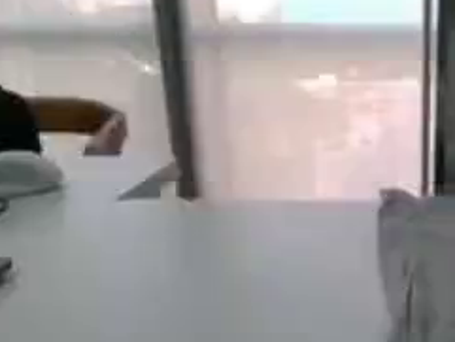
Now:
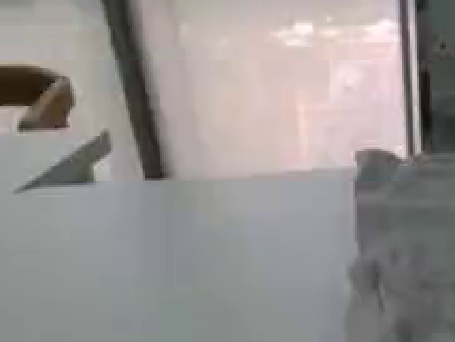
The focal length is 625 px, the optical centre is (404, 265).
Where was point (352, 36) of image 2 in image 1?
[380, 93]
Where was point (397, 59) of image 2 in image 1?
[418, 117]
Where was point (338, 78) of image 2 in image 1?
[364, 128]
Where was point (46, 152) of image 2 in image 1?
[133, 170]
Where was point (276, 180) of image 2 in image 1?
[318, 206]
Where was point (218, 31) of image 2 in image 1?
[259, 81]
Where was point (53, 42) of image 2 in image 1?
[112, 80]
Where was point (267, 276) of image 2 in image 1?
[314, 270]
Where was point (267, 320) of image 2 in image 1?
[316, 295]
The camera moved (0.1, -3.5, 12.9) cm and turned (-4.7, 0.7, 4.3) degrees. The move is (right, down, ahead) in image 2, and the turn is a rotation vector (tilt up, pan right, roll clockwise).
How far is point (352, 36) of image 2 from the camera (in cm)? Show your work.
Same point in image 1: (380, 93)
Lens distortion: small
With the camera's turn undone = (380, 93) rotated by (4.7, -0.7, -4.3) degrees = (356, 39)
Parallax in x = 356 - 352 = 4 px, too small to triangulate
Depth ≈ 150.9 cm
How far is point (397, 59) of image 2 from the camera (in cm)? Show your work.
Same point in image 1: (418, 117)
Lens distortion: small
With the camera's turn undone = (418, 117) rotated by (4.7, -0.7, -4.3) degrees = (397, 61)
Parallax in y = 61 - 59 = 2 px, too small to triangulate
Depth ≈ 152.2 cm
